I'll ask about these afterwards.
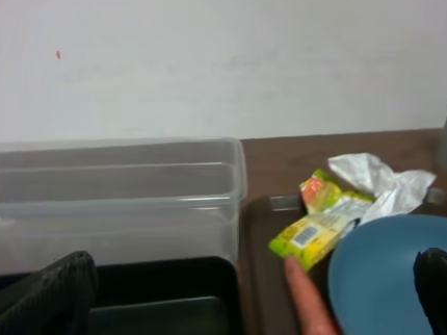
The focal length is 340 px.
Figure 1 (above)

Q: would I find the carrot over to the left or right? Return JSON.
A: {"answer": "right"}
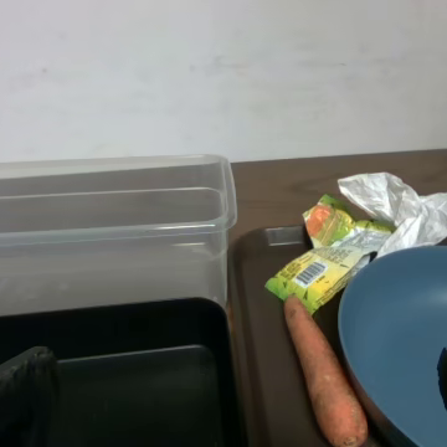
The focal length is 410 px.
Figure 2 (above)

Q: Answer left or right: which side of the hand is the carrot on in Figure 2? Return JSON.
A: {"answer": "right"}
